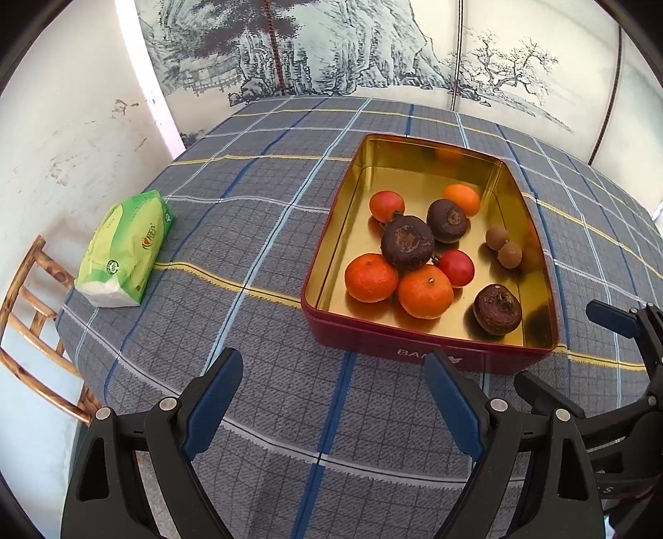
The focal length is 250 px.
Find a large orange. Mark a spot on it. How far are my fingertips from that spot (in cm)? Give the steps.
Where the fingertips would meet: pixel (332, 347), depth ~ 13.1 cm
Large orange: pixel (371, 279), depth ~ 17.3 cm
Forward = object depth - fingertip depth = 17.3 - 13.1 = 4.2 cm
Right of the fingertips ~ 2.7 cm
Down from the fingertips ~ -3.6 cm
Total distance = sqrt(forward**2 + right**2 + down**2) = sqrt(4.2**2 + 2.7**2 + (-3.6)**2) = 6.2 cm
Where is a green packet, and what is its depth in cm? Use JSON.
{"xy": [120, 255], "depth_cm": 19.3}
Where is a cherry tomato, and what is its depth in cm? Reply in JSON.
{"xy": [454, 263], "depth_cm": 18.1}
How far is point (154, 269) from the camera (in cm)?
24.0
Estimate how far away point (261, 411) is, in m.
0.154
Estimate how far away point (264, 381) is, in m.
0.169
